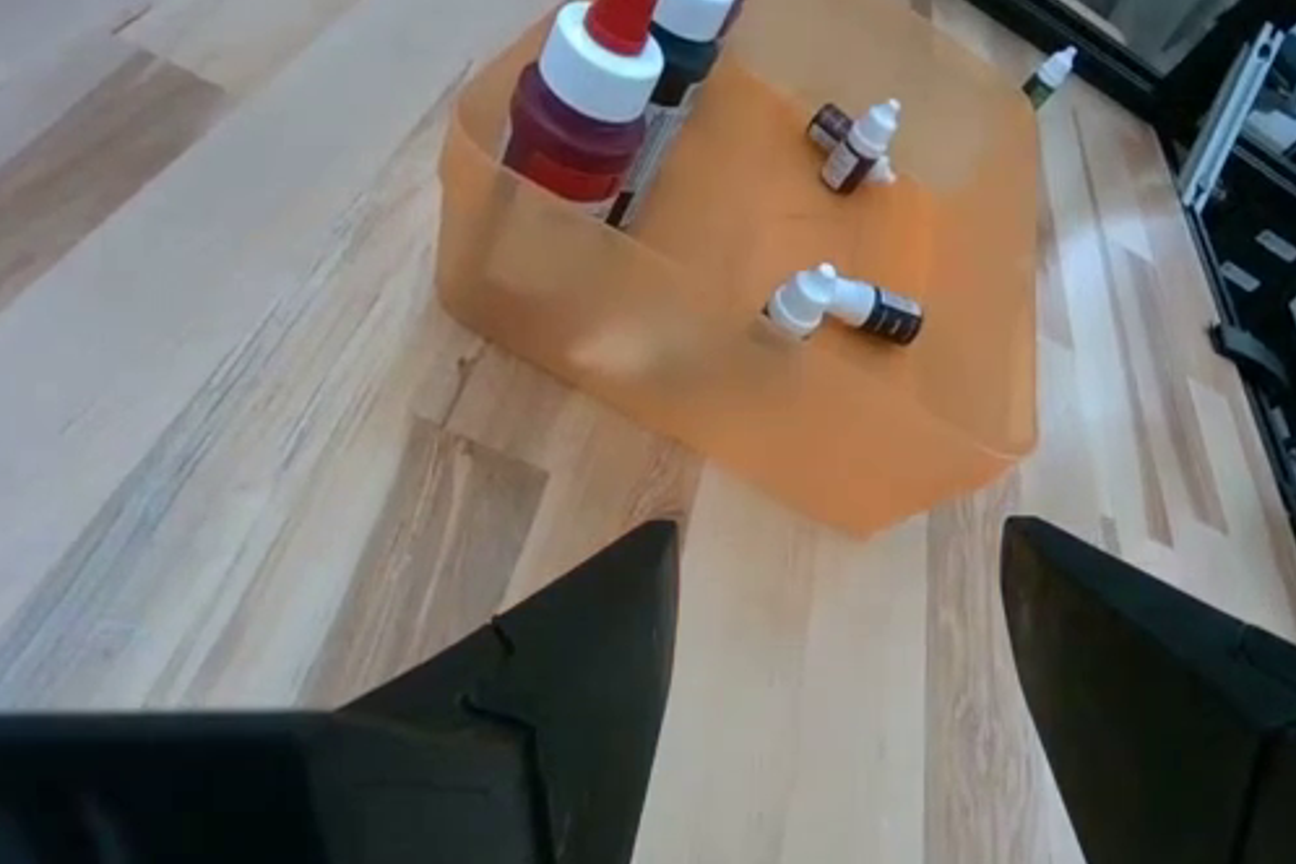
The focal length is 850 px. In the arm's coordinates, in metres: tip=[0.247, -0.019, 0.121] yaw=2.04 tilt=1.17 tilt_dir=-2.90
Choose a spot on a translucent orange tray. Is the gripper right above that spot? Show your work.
Translucent orange tray: at (865, 428)
Spot straight below the gripper: (546, 836)
Gap right in the picture ≈ 0.054 m
Gap up in the picture ≈ 0.102 m
Picture right, in the arm's axes = (cos(yaw), sin(yaw)) = (cos(2.04), sin(2.04)) = (-0.452, 0.892)
Picture up, in the arm's axes = (-sin(yaw), cos(yaw)) = (-0.892, -0.452)
Move = gap right · picture right + gap up · picture up = 0.054 · (-0.452, 0.892) + 0.102 · (-0.892, -0.452) = (-0.115, 0.002) m
New position = tip + move = (0.247, -0.019) + (-0.115, 0.002) = (0.132, -0.017) m
Distance to move = √((-0.115)² + 0.002²) = 0.115 m
Lined up (within 0.02 m)? 0.115 ≥ 0.02, so no
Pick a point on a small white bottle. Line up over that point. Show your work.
Small white bottle: at (860, 149)
Spot straight below the gripper: (546, 836)
Gap right in the picture ≈ 0.073 m
Gap up in the picture ≈ 0.289 m
Picture right, in the arm's axes = (cos(yaw), sin(yaw)) = (cos(2.04), sin(2.04)) = (-0.452, 0.892)
Picture up, in the arm's axes = (-sin(yaw), cos(yaw)) = (-0.892, -0.452)
Move = gap right · picture right + gap up · picture up = 0.073 · (-0.452, 0.892) + 0.289 · (-0.892, -0.452) = (-0.291, -0.066) m
New position = tip + move = (0.247, -0.019) + (-0.291, -0.066) = (-0.044, -0.085) m
Distance to move = √((-0.291)² + (-0.066)²) = 0.298 m
Lined up before the move (within 0.02 m)? 0.298 ≥ 0.02, so no
